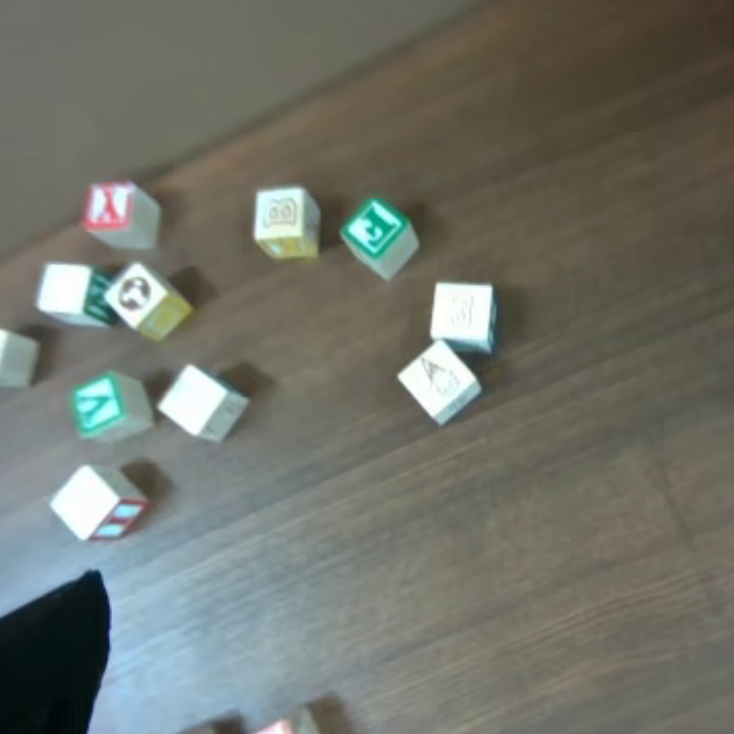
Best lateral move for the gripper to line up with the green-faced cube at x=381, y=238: left.
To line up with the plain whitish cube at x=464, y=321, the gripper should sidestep right.
